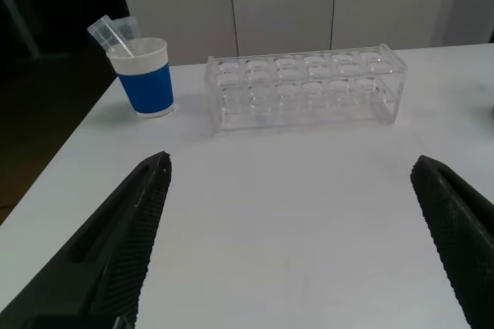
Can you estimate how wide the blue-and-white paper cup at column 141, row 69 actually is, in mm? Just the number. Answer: 62
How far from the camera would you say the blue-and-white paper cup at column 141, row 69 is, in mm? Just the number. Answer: 404
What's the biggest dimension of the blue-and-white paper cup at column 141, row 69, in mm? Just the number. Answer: 105
